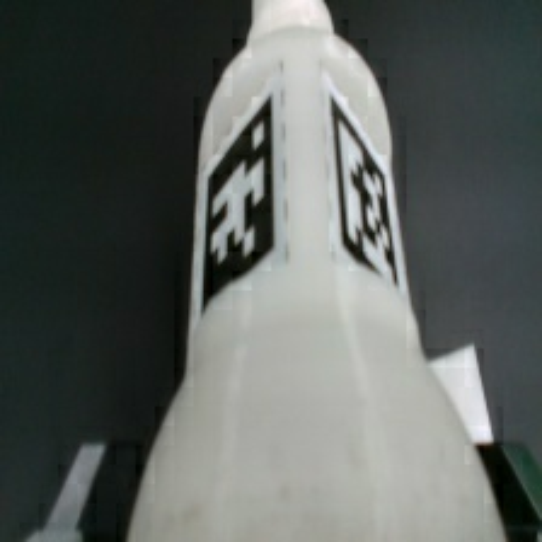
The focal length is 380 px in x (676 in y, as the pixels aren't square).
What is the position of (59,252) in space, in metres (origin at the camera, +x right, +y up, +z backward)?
(-0.087, 0.003, -0.155)

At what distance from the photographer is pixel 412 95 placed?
0.179m

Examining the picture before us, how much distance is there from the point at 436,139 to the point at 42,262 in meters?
0.172

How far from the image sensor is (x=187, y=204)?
0.162 meters

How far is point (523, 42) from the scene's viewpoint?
189 millimetres

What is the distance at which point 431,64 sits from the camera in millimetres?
182

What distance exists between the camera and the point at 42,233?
0.155m

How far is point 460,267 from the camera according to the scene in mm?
167

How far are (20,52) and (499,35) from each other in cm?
22.3

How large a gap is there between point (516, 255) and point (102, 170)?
181 mm

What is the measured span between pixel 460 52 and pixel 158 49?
14.2 cm

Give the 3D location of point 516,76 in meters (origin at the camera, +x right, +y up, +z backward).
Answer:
(0.117, 0.052, -0.185)

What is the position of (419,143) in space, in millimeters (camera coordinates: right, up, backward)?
(66, 32, -175)

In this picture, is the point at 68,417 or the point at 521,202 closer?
the point at 68,417

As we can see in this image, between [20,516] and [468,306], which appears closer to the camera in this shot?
[20,516]

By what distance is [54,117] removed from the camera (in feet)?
0.536

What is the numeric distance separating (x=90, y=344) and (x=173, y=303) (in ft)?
0.106

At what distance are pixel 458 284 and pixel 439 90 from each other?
53mm

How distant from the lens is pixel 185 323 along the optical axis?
154 millimetres

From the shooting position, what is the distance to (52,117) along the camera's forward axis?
163 millimetres

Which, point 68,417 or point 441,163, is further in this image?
point 441,163
